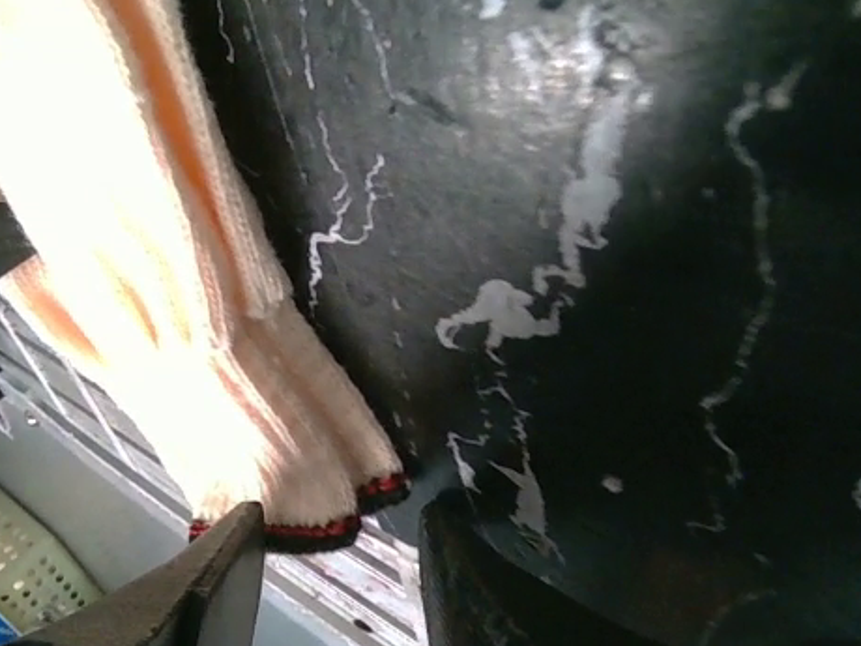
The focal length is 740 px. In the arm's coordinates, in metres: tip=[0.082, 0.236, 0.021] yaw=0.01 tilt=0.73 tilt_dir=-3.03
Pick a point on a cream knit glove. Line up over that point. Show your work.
Cream knit glove: at (156, 289)
Going straight down, the gripper lands at: (342, 516)
Gap right in the picture ≈ -0.034 m
Gap up in the picture ≈ 0.047 m
Picture right, in the arm's axes = (cos(yaw), sin(yaw)) = (cos(0.01), sin(0.01)) = (1.000, 0.010)
Picture up, in the arm's axes = (-sin(yaw), cos(yaw)) = (-0.010, 1.000)
Move = gap right * picture right + gap up * picture up = -0.034 * (1.000, 0.010) + 0.047 * (-0.010, 1.000) = (-0.034, 0.047) m
Target = tip + move = (0.082, 0.236) + (-0.034, 0.047) = (0.048, 0.283) m
Distance to move = sqrt((-0.034)^2 + 0.047^2) = 0.058 m
Lined up before moving (within 0.02 m)? 0.058 >= 0.02, so no
